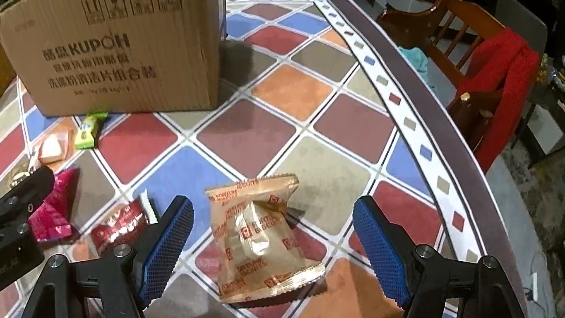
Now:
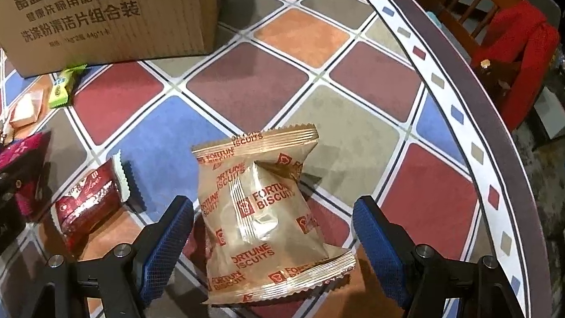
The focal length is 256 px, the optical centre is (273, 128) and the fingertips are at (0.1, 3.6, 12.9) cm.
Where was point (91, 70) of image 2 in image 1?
[112, 118]
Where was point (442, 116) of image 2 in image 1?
[411, 155]
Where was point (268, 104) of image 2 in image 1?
[263, 153]
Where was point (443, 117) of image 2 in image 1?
[412, 156]
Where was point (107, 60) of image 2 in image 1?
[127, 110]
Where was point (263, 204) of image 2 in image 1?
[258, 230]
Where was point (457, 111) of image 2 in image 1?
[426, 149]
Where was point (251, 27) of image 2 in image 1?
[248, 84]
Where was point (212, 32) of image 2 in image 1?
[216, 90]
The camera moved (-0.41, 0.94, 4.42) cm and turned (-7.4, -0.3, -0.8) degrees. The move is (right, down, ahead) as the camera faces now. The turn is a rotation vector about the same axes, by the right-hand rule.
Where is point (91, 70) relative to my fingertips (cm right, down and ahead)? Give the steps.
Match in image 1: (112, 118)
Lens distortion: too large to triangulate
Estimated depth ≈ 18.3 cm
Right of the camera ≈ -16.4 cm
Down from the camera ≈ -5.2 cm
Offset = (right, down, depth) - fingertips = (-16.4, -5.2, 18.3) - (0.1, 3.6, 12.9) = (-16.5, -8.8, 5.4) cm
Between the fingers? no
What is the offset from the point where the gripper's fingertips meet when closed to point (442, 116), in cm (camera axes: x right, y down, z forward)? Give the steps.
Match in image 1: (411, 155)
Lens distortion: too large to triangulate
Estimated depth ≈ 17.1 cm
Right of the camera ≈ 13.5 cm
Down from the camera ≈ -0.9 cm
Offset = (right, down, depth) - fingertips = (13.5, -0.9, 17.1) - (0.1, 3.6, 12.9) = (13.4, -4.5, 4.2) cm
Between the fingers? no
